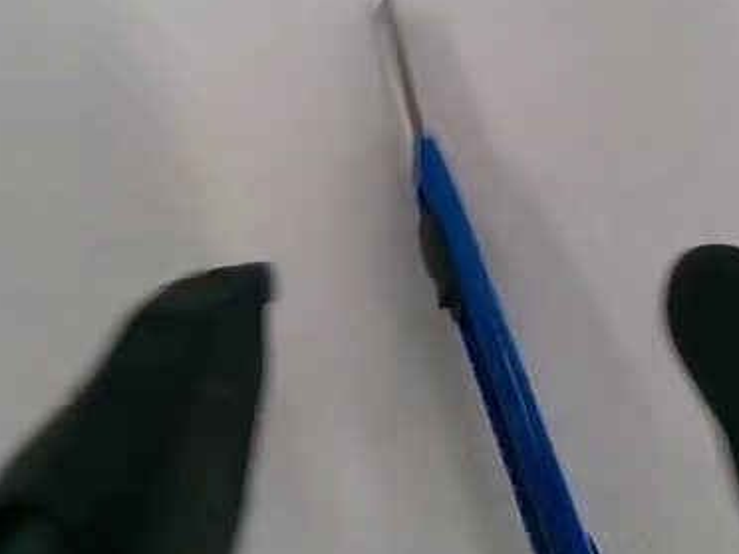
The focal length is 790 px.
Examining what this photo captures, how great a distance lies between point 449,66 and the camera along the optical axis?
0.587 ft

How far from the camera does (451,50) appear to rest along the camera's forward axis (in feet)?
0.593

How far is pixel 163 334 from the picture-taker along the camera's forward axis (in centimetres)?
7.7

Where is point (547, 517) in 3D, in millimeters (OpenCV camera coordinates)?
(25, 34, 109)

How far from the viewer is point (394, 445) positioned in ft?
0.453

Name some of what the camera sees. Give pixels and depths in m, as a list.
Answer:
- blue cutter (501,364): 0.121 m

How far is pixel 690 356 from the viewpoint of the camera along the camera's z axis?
0.316 ft

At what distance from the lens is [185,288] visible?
0.088 m

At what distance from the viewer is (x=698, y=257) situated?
0.094 meters

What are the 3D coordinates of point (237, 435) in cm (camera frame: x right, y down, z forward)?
(-1.3, 1.6, 8.2)

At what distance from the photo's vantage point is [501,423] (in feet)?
0.392

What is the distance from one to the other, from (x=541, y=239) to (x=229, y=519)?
0.098 m
